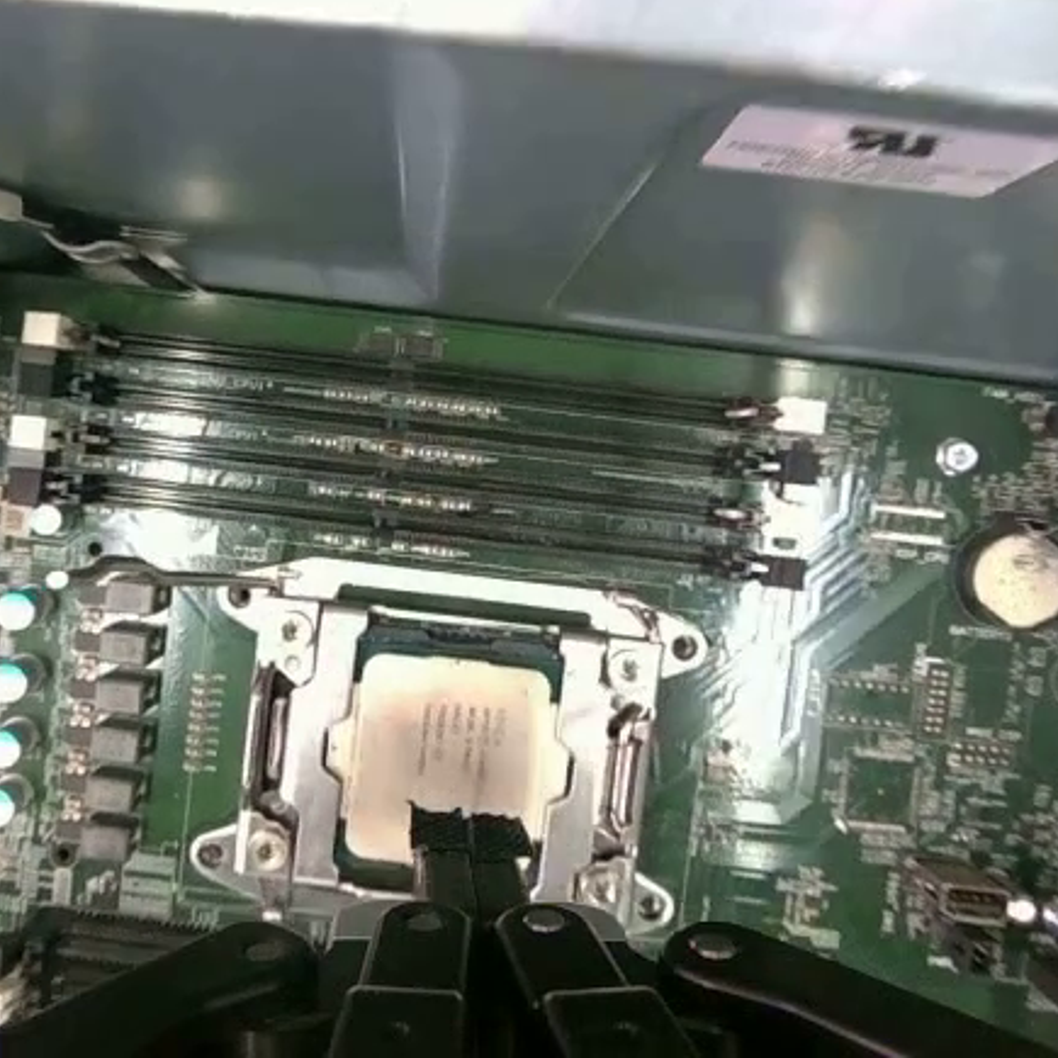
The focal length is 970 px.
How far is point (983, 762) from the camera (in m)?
0.20
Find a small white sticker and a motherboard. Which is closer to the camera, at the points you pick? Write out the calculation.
Small white sticker: at (796, 144), depth ≈ 9.4 cm
Motherboard: at (96, 609), depth ≈ 20.7 cm
Depths: 9.4 < 20.7
Closer: small white sticker
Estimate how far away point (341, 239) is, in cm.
16.8
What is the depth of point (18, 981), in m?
0.20
